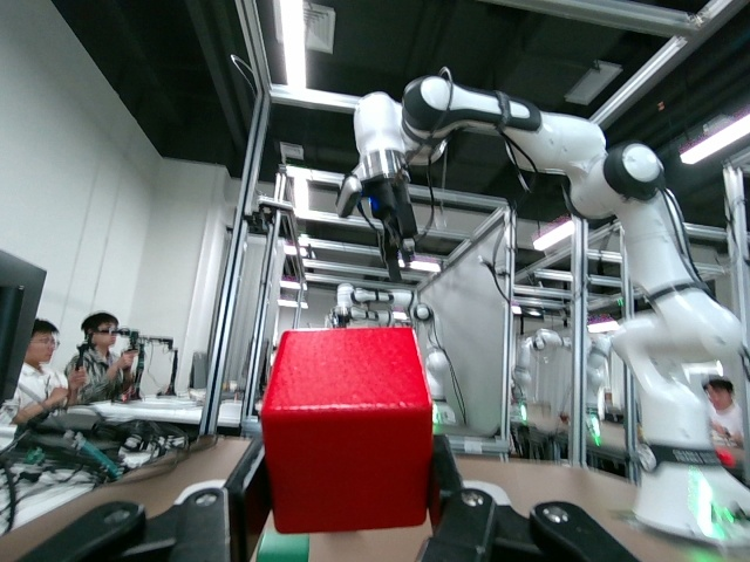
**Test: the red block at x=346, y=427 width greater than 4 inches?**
no

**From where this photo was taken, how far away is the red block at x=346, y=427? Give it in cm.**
Approximately 13 centimetres.

